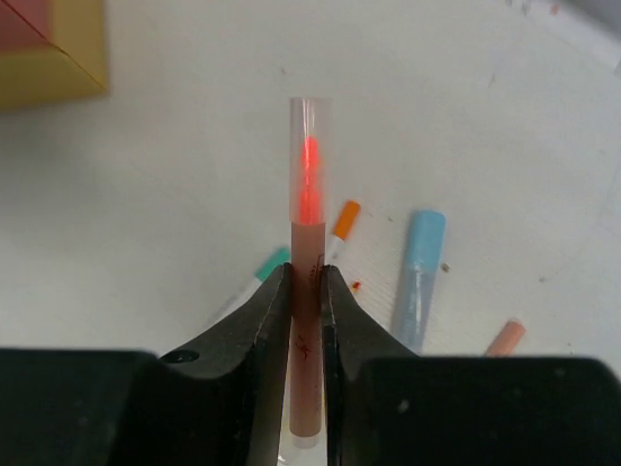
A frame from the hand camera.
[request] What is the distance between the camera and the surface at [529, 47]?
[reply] Approximately 35.7 cm.
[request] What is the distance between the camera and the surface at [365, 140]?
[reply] Approximately 35.2 cm.
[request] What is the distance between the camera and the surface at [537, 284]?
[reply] Approximately 32.5 cm.
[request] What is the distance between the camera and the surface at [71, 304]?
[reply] Approximately 34.6 cm.
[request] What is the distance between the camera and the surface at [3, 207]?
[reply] Approximately 36.2 cm.
